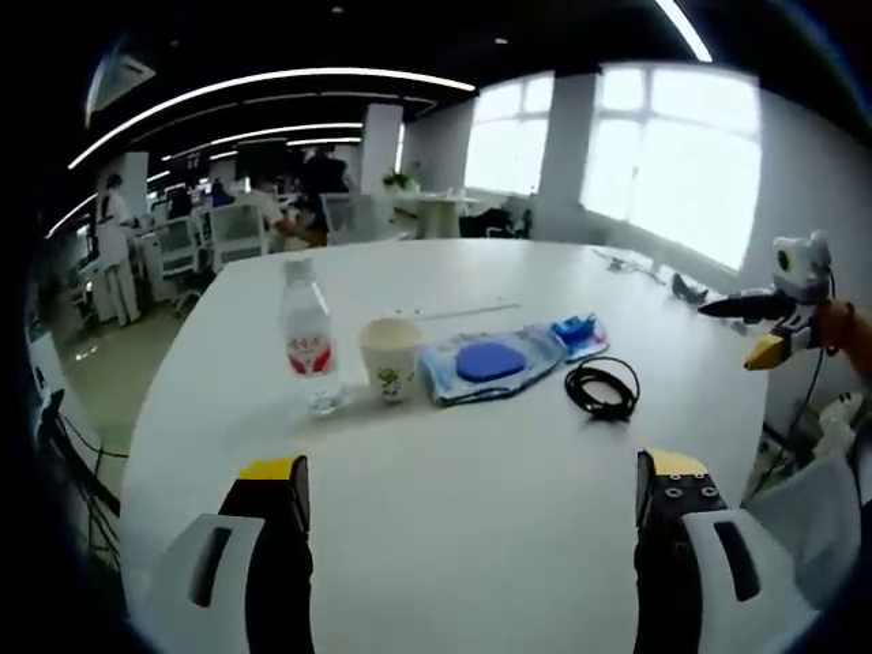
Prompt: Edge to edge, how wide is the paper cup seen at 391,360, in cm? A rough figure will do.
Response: ~6 cm

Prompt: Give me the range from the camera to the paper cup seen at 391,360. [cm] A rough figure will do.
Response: ~29 cm

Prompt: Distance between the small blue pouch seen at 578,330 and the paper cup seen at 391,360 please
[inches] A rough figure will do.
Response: ~13 in

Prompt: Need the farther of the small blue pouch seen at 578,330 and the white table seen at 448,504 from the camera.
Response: The small blue pouch

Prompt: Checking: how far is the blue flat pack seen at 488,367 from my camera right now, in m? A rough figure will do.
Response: ~0.39 m

